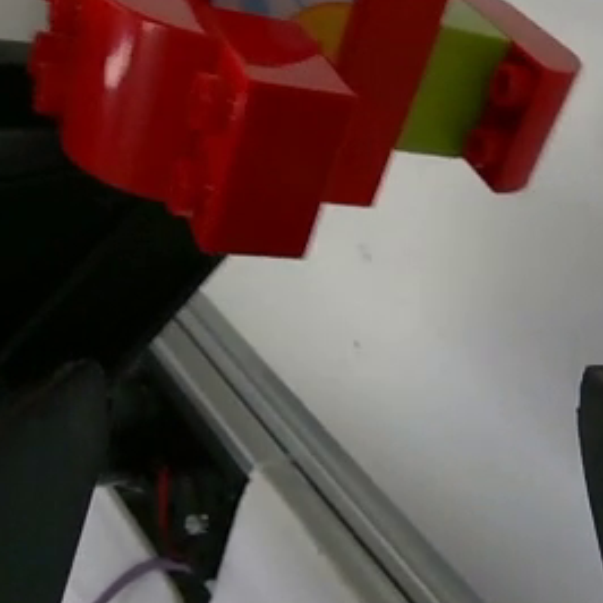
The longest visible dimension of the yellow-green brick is 3.3 centimeters.
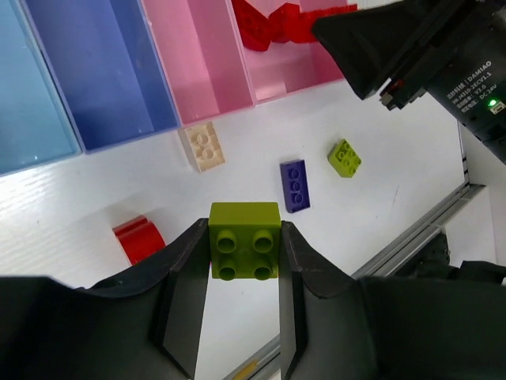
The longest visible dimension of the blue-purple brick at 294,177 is 6.5 centimeters.
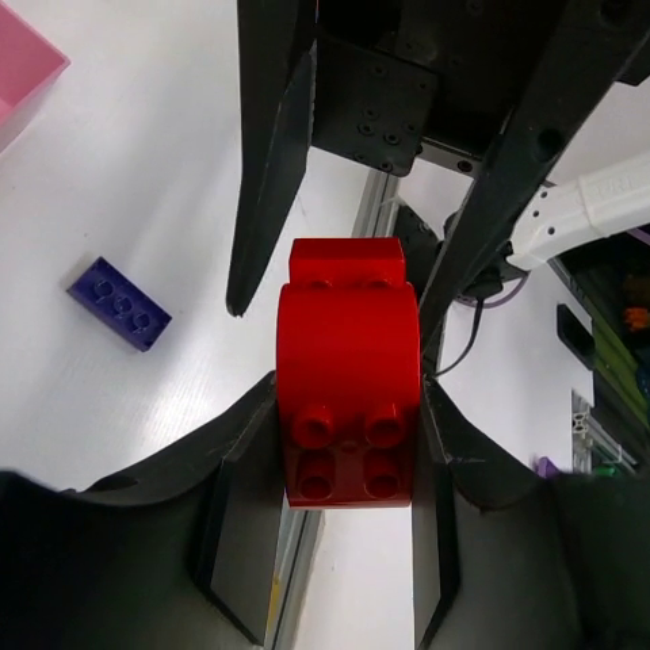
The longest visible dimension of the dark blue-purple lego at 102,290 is 6.3 centimeters.
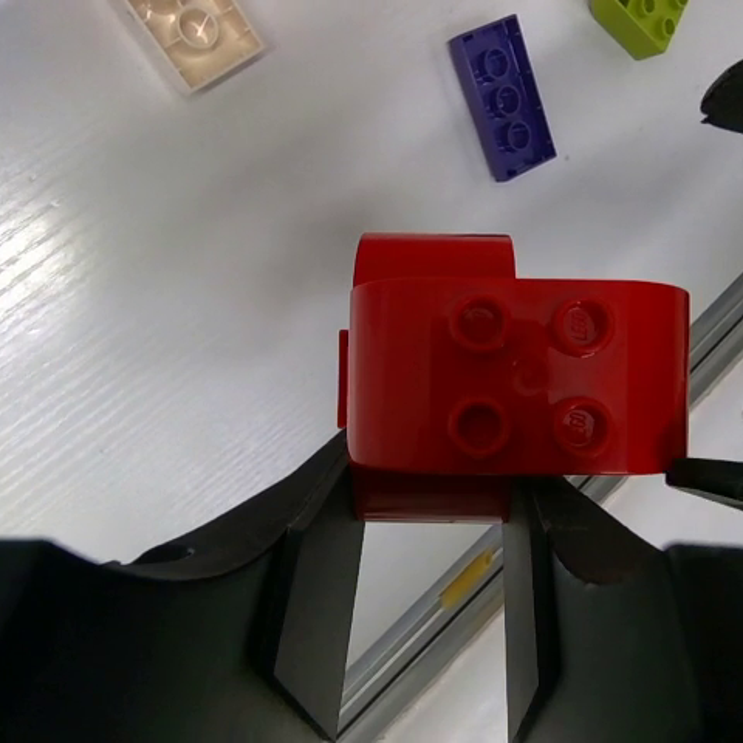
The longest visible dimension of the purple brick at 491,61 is 6.3 centimeters.
